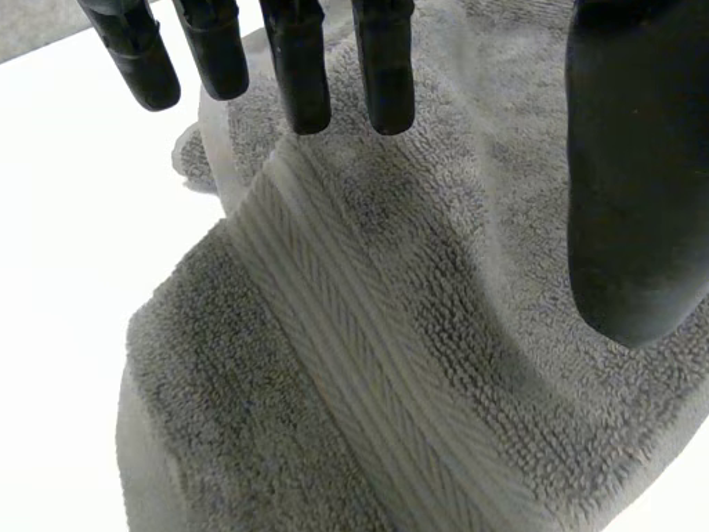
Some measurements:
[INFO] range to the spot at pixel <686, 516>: 7 inches
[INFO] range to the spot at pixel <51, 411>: 9 inches
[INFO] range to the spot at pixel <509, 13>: 13 inches
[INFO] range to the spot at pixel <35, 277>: 11 inches
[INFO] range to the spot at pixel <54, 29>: 25 inches
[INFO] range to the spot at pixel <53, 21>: 25 inches
